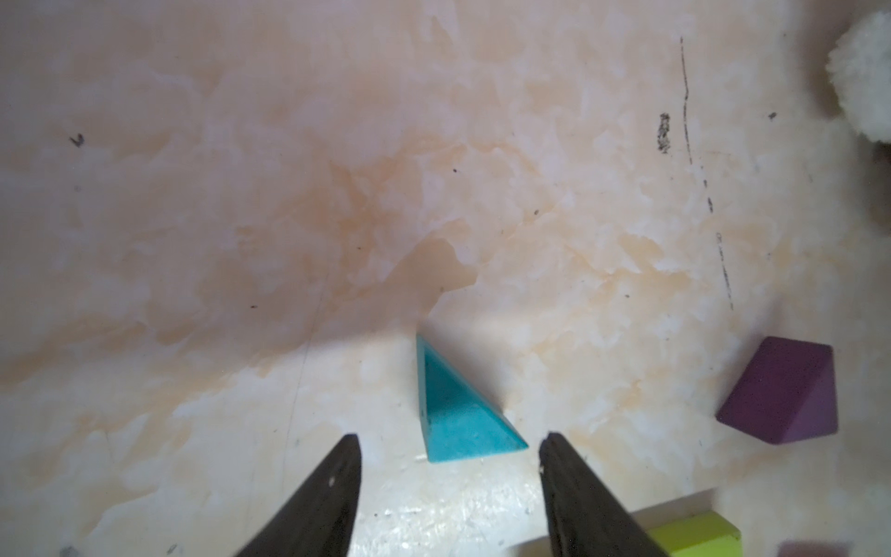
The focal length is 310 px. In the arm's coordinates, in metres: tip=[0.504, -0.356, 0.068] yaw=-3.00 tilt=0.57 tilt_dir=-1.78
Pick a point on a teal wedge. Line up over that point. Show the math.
Teal wedge: pixel (462, 414)
Spot straight below the gripper: (438, 425)
Offset right in the image ≈ 0.009 m
Offset up in the image ≈ 0.003 m
Image right, in the arm's axes = (cos(yaw), sin(yaw)) = (cos(-3.00), sin(-3.00)) = (-0.990, -0.141)
Image up, in the arm's axes = (-sin(yaw), cos(yaw)) = (0.141, -0.990)
Move = offset right · image right + offset up · image up = 0.009 · (-0.990, -0.141) + 0.003 · (0.141, -0.990) = (-0.008, -0.004) m
Target = tip + move = (0.504, -0.356) + (-0.008, -0.004) = (0.496, -0.360) m
Length of the move = √((-0.008)² + (-0.004)²) = 0.009 m
Lined up before the move (within 0.02 m)? 0.009 < 0.02, so yes
